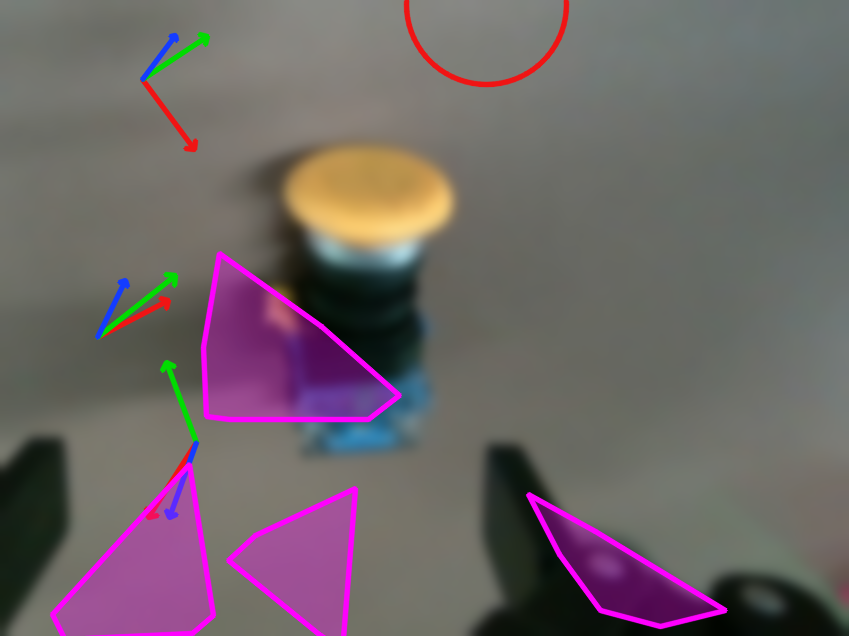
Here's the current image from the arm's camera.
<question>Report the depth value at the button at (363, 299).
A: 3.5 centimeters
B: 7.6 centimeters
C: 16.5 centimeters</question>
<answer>C</answer>
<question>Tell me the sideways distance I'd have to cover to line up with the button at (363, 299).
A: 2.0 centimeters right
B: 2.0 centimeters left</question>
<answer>A</answer>
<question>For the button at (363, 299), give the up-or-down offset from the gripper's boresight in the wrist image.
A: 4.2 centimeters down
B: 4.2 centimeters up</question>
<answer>B</answer>
